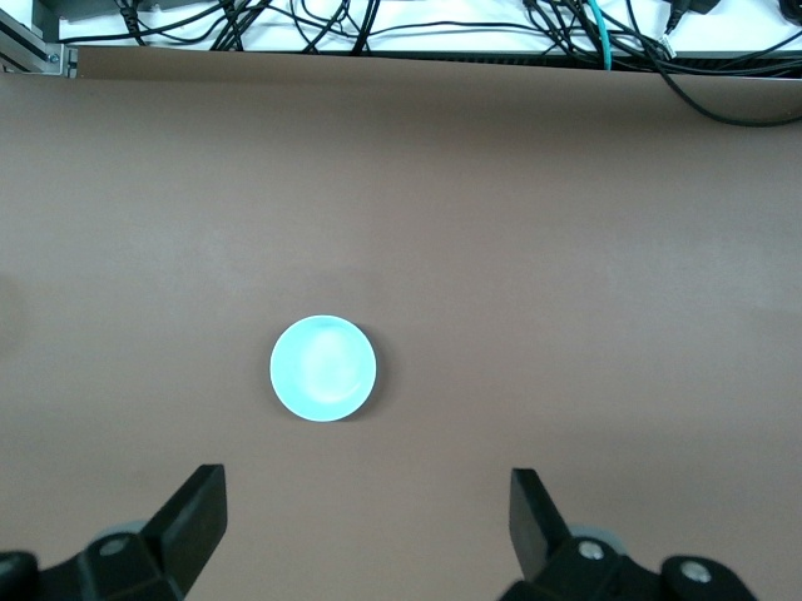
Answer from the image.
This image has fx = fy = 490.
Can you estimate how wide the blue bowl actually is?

About 123 mm

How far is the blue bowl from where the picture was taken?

About 585 mm

